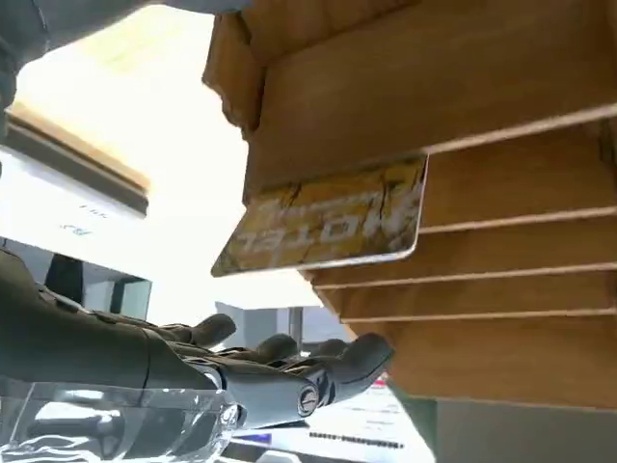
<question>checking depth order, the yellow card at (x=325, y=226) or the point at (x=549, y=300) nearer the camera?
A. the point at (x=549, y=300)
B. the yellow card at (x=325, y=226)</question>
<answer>B.</answer>
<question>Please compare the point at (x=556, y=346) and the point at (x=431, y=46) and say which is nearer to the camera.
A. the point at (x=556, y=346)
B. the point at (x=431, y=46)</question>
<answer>B.</answer>
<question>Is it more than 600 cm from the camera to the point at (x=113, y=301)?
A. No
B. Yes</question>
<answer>A.</answer>
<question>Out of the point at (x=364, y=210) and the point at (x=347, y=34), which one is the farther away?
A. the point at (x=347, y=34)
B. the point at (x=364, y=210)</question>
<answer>A.</answer>
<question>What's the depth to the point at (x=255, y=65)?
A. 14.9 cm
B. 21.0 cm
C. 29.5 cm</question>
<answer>A.</answer>
